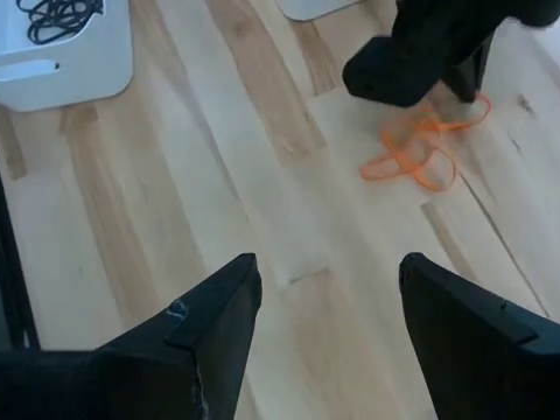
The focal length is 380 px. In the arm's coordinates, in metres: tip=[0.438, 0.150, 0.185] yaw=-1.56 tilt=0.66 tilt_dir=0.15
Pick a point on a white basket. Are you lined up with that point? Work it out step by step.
White basket: at (30, 76)
Going straight down, the gripper lands at: (341, 305)
Error right in the image ≈ -0.243 m
Error up in the image ≈ 0.176 m
Image right, in the arm's axes = (cos(yaw), sin(yaw)) = (cos(-1.56), sin(-1.56)) = (0.011, -1.000)
Image up, in the arm's axes = (-sin(yaw), cos(yaw)) = (1.000, 0.011)
Move = error right × image right + error up × image up = -0.243 × (0.011, -1.000) + 0.176 × (1.000, 0.011) = (0.173, 0.245) m
Goal = tip + move = (0.438, 0.150) + (0.173, 0.245) = (0.611, 0.395) m
Distance to move = √(0.173² + 0.245²) = 0.300 m
Lined up (within 0.02 m)? 0.300 ≥ 0.02, so no
